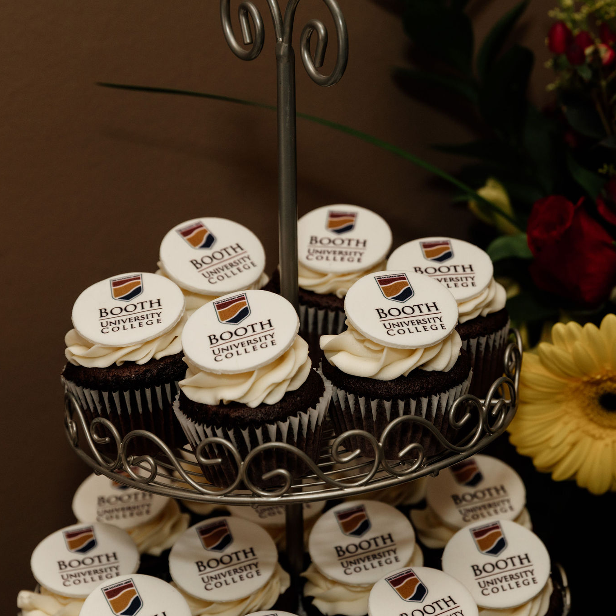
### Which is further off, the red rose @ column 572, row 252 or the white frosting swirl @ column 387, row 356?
The red rose

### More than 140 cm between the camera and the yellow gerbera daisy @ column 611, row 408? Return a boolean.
False

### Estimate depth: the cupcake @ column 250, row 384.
46.5 cm

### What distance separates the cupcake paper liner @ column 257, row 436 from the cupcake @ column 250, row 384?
2.4 cm

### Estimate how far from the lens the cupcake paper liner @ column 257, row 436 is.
47.4 cm

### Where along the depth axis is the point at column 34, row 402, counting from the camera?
60.4 cm

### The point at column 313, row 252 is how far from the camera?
54.6 cm

